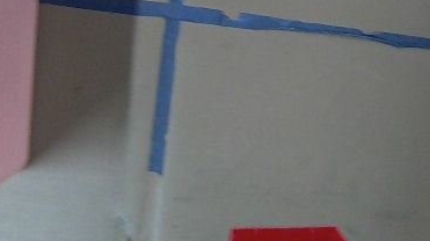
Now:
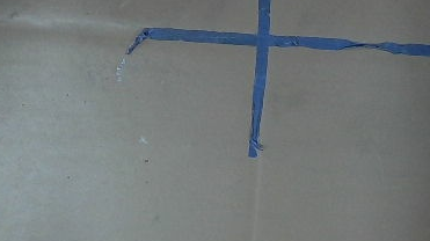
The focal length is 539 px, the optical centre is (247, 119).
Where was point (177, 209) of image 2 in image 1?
out of view
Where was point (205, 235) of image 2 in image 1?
out of view
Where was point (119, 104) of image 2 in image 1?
out of view
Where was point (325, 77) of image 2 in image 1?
out of view
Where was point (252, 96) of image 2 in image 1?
out of view
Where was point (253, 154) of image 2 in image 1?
out of view
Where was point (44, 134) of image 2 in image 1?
out of view
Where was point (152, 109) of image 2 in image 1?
out of view
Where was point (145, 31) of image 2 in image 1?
out of view
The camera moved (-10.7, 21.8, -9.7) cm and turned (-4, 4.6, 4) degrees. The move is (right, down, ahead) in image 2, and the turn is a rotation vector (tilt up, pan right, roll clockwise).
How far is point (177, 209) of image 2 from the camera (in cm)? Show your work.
Match in image 1: out of view, so can't triangulate
Depth by eye ≈ 47.8 cm
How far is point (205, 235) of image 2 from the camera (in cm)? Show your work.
Match in image 1: out of view, so can't triangulate
Depth by eye ≈ 48.3 cm
